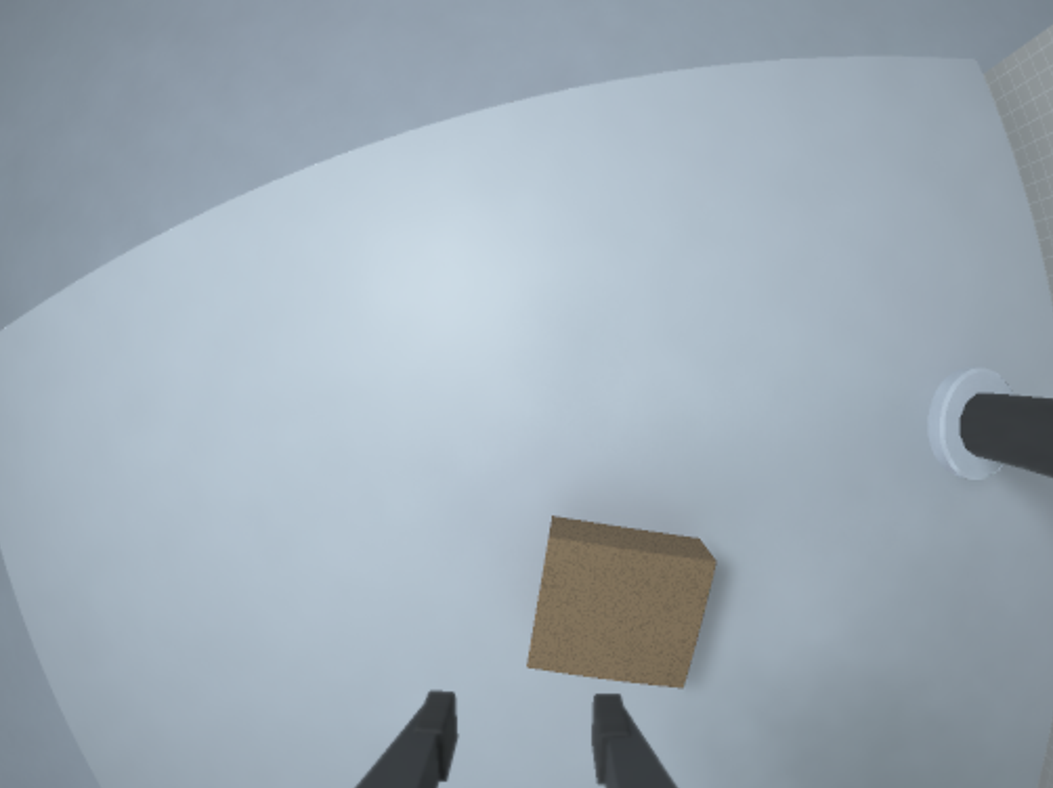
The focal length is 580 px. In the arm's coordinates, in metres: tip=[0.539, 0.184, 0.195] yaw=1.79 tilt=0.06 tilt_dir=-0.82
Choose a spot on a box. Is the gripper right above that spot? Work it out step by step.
Box: at (619, 602)
Spot straight below the gripper: (559, 487)
Error right in the picture ≈ 0.041 m
Error up in the picture ≈ -0.063 m
Picture right, in the arm's axes = (cos(yaw), sin(yaw)) = (cos(1.79), sin(1.79)) = (-0.217, 0.976)
Picture up, in the arm's axes = (-sin(yaw), cos(yaw)) = (-0.976, -0.217)
Move = error right * picture right + error up * picture up = 0.041 * (-0.217, 0.976) + (-0.063) * (-0.976, -0.217) = (0.053, 0.054) m
Target = tip + move = (0.539, 0.184) + (0.053, 0.054) = (0.592, 0.238) m
Length of the move = sqrt(0.053^2 + 0.054^2) = 0.076 m
Lined up (within 0.02 m)? 0.076 >= 0.02, so no
